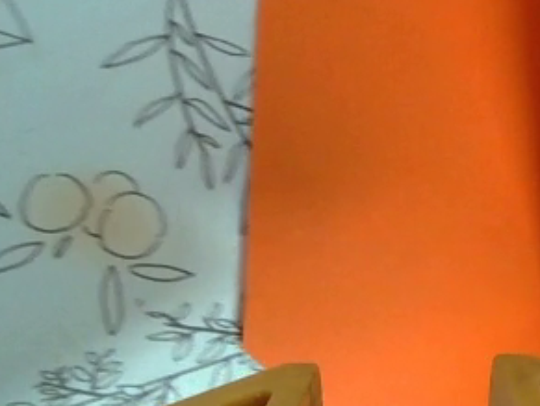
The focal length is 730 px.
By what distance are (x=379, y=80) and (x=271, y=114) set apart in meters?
0.019

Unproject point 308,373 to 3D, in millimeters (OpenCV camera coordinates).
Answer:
(5, 20, 88)

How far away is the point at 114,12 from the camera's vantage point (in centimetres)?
9.7

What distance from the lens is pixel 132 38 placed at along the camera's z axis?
0.099m

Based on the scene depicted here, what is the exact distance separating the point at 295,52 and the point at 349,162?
0.020 m

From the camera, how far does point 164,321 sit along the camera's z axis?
112 millimetres

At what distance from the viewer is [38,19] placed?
0.308 feet

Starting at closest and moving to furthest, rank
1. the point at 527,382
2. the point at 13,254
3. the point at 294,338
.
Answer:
the point at 527,382 → the point at 13,254 → the point at 294,338

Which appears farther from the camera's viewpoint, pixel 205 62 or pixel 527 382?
pixel 205 62

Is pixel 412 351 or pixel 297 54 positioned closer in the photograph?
pixel 297 54

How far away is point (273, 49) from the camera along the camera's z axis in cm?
10.7

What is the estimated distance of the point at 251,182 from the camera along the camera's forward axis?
11.2 cm

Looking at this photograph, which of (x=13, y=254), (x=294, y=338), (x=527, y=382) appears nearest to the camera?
(x=527, y=382)

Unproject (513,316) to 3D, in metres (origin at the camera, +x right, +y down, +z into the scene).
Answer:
(0.047, 0.022, 0.140)

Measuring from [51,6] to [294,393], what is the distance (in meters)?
0.055

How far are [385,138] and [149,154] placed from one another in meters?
0.038

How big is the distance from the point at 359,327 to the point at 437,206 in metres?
0.024

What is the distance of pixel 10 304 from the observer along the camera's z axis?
0.102m

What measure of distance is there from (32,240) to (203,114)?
0.090ft

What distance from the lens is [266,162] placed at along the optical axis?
11.2cm

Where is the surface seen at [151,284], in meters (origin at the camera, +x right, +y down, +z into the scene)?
(-0.016, 0.011, 0.110)

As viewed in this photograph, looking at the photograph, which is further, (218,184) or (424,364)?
(424,364)

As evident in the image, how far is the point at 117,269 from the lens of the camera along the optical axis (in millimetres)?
107
